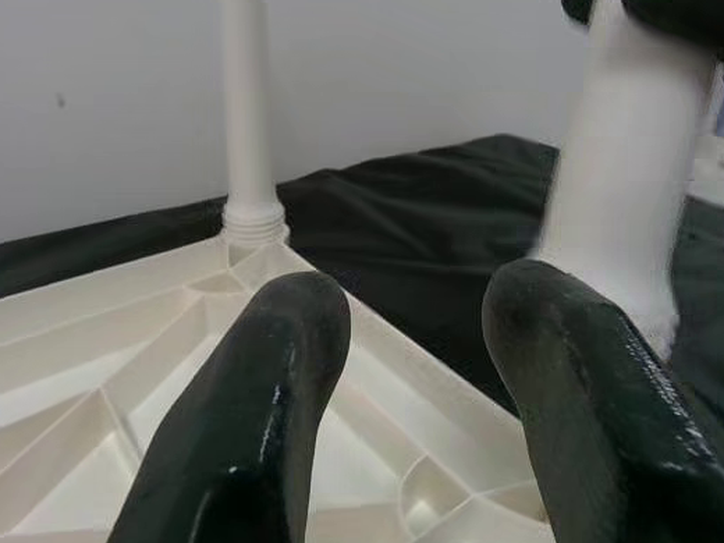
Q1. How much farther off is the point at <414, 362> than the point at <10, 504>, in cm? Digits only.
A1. 6.3

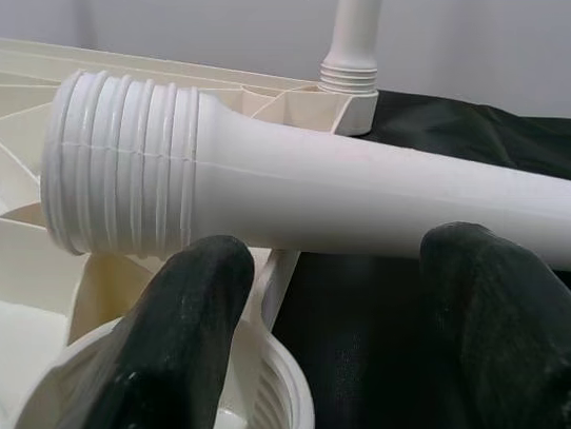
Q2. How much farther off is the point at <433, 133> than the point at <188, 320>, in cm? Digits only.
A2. 29.8

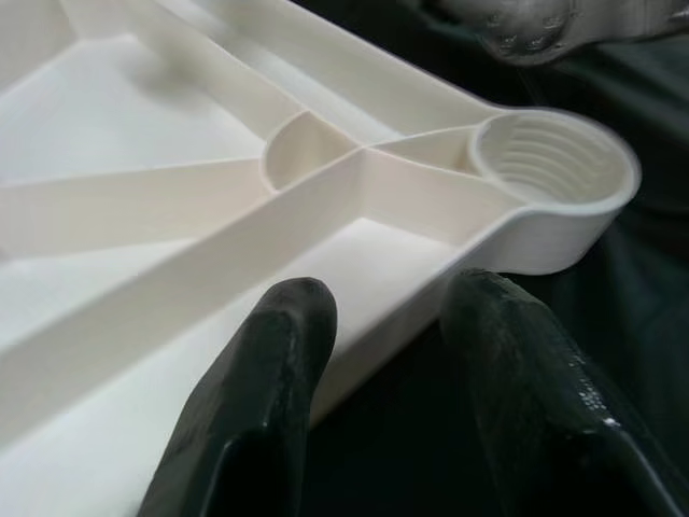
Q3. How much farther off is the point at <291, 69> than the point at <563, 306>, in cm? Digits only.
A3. 10.2

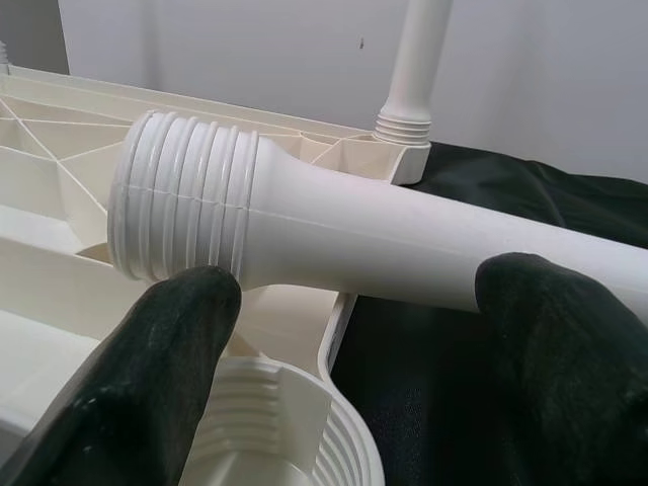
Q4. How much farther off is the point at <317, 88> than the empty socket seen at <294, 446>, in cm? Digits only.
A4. 49.5

